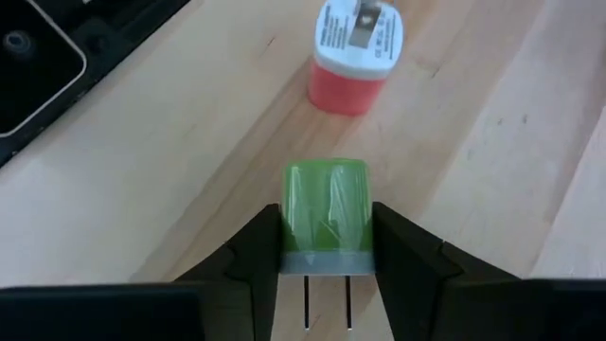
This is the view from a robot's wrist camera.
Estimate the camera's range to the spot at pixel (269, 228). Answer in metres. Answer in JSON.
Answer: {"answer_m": 0.085}
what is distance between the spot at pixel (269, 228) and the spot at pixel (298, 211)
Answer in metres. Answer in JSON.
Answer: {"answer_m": 0.009}
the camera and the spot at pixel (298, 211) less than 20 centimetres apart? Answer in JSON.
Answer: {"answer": true}
